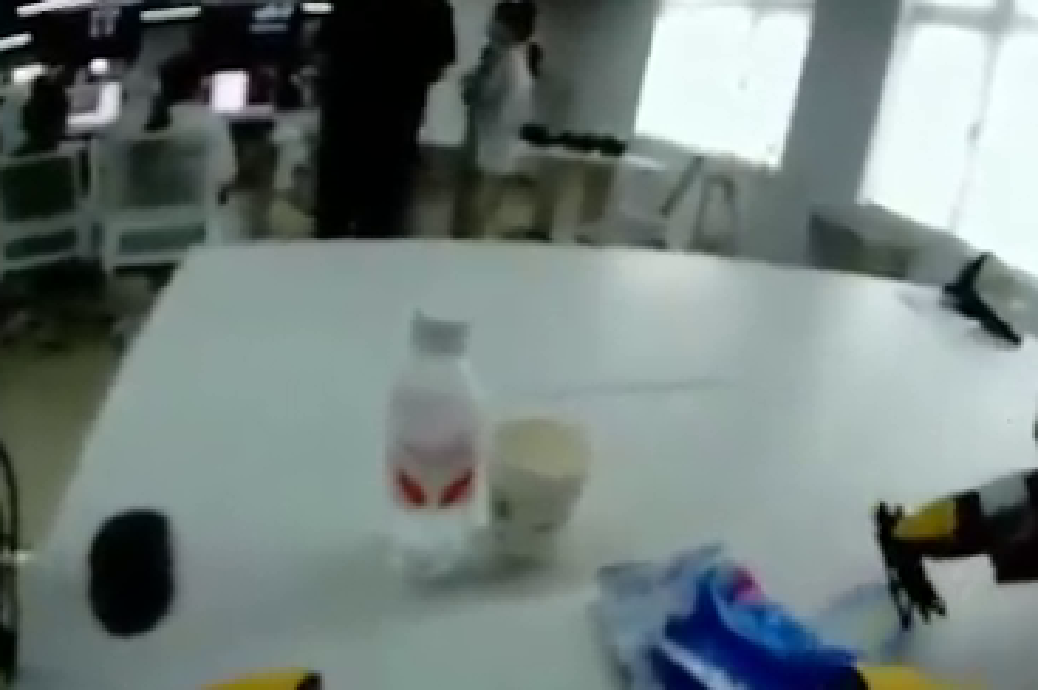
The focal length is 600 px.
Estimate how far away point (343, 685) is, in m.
0.293
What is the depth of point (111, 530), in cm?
30.5
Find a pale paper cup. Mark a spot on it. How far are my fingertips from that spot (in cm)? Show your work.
Where the fingertips would meet: pixel (571, 648), depth ≈ 12.4 cm
Pale paper cup: pixel (541, 453), depth ≈ 39.3 cm
Ahead = object depth - fingertip depth = 39.3 - 12.4 = 26.9 cm
Right of the fingertips ≈ -2.5 cm
Down from the fingertips ≈ -2.6 cm
Straight-line distance = √(ahead² + right² + down²) = √(26.9² + (-2.5)² + (-2.6)²) = 27.1 cm
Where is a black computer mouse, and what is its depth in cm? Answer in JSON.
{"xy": [131, 547], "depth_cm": 30.2}
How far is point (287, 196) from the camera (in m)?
3.061
